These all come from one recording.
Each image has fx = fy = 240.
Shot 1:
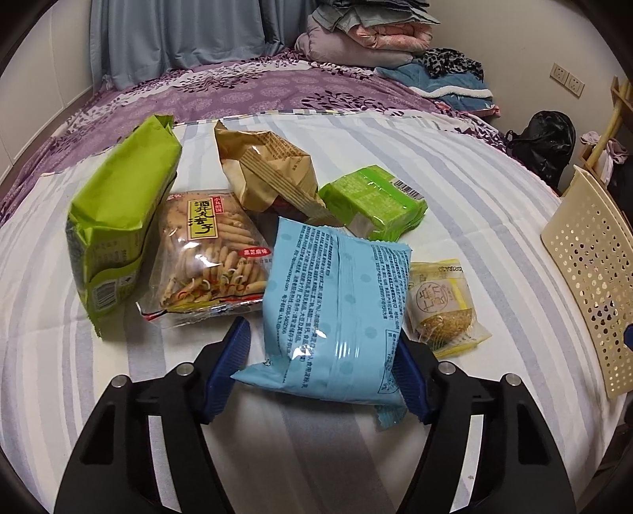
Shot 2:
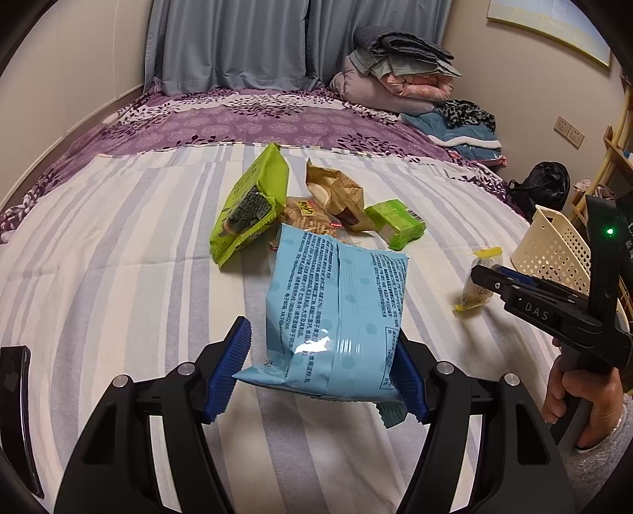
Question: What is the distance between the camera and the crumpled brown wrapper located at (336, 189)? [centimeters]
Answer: ~24.5 centimeters.

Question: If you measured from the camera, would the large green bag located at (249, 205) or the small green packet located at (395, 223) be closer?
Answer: The large green bag.

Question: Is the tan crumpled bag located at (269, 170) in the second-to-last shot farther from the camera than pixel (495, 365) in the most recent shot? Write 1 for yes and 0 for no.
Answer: 0

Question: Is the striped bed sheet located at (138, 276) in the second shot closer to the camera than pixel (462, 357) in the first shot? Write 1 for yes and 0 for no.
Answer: 0

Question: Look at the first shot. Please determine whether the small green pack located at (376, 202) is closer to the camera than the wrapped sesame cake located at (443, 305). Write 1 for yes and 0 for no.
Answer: 0

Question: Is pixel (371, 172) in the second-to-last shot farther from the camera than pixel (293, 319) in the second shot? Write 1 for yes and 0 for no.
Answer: 1

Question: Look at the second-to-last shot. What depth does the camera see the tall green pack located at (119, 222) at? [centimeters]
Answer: ~8.3 centimeters.

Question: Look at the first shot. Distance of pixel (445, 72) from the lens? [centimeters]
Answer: ~75.6 centimeters.

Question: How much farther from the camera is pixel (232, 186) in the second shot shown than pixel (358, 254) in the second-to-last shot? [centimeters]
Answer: 21.3 centimeters.

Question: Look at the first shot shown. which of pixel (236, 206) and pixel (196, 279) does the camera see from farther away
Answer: Pixel (236, 206).

